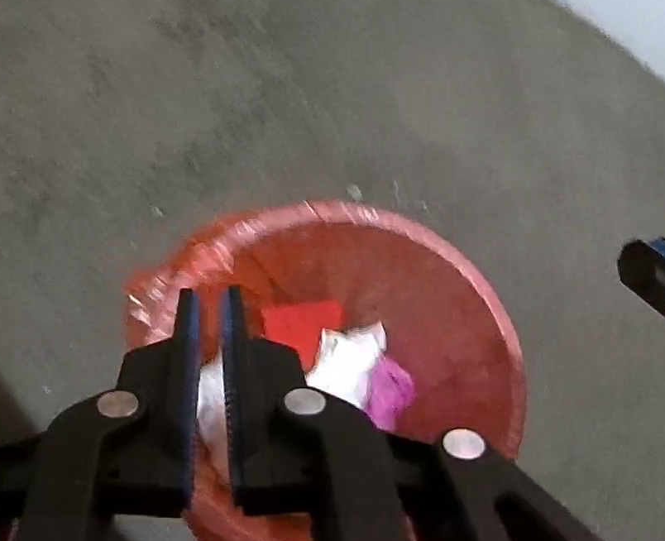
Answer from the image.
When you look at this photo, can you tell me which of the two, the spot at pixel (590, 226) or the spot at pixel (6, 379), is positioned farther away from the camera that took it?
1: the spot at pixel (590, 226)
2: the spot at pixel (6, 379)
1: the spot at pixel (590, 226)
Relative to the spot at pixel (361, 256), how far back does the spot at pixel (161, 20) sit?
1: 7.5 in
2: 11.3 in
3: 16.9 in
3: 16.9 in
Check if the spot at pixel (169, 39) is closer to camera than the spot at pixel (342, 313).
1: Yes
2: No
2: No
